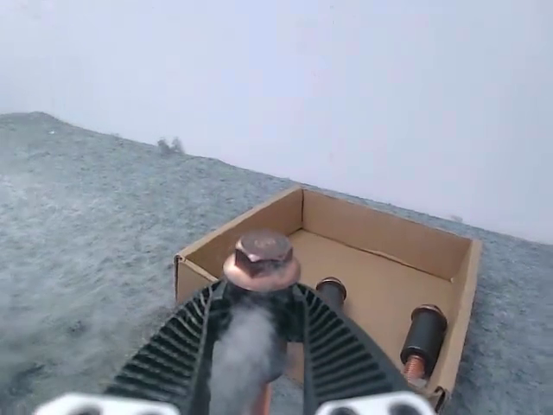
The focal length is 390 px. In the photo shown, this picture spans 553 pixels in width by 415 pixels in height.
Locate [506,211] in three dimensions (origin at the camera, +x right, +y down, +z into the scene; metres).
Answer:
(0.215, 0.003, 0.380)

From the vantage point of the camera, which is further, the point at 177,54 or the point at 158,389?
the point at 177,54

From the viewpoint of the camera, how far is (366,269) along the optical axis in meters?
0.30

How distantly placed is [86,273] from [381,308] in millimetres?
197

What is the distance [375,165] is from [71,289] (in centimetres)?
30.3

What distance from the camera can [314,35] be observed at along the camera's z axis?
395mm

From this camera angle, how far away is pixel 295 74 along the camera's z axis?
41.7cm

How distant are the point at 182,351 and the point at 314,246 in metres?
0.24

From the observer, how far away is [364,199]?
431mm

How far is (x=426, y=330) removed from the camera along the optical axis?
21.7cm

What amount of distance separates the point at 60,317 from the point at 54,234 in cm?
10.3

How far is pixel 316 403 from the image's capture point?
0.254 feet

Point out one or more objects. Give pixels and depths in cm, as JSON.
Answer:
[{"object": "copper bolt", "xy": [261, 256], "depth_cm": 9.7}]

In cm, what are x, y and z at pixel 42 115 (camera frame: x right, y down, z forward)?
(-37.0, -14.1, 59.6)

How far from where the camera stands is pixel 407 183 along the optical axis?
41.0 centimetres

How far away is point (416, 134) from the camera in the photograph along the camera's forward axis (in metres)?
0.39

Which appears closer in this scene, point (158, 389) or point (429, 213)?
point (158, 389)

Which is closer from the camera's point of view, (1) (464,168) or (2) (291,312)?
(2) (291,312)
